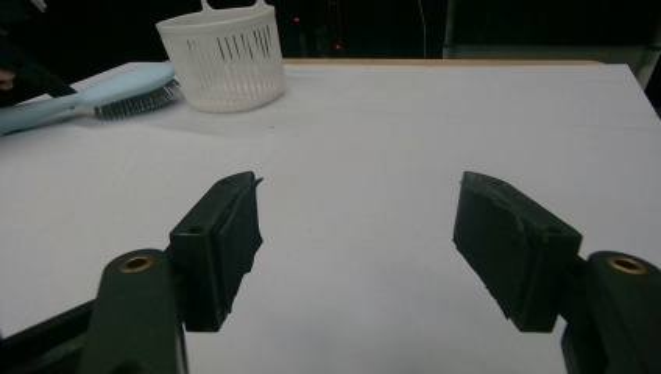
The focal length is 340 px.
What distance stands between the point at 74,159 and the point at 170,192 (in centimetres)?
14.8

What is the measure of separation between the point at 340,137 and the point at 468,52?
1538 mm

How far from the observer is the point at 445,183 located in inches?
9.11

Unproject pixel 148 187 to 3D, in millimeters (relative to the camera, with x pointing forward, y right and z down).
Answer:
(272, -146, 1)

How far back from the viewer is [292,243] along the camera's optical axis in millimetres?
201

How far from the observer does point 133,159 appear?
0.315 metres

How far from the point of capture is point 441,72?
1.342 feet

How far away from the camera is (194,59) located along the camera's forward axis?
348 mm

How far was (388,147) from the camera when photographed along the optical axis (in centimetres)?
27.9

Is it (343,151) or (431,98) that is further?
(431,98)

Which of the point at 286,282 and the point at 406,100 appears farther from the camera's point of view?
the point at 406,100

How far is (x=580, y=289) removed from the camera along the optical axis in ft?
0.210

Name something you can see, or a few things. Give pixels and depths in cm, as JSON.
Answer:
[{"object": "basket", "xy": [226, 59], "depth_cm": 34.4}]

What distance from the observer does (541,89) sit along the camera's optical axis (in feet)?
1.097

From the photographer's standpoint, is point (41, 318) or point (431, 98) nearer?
point (41, 318)

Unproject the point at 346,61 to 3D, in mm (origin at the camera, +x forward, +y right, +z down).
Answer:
(543, 27, -201)

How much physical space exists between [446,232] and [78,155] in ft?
1.166

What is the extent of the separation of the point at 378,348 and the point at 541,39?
1.704 metres
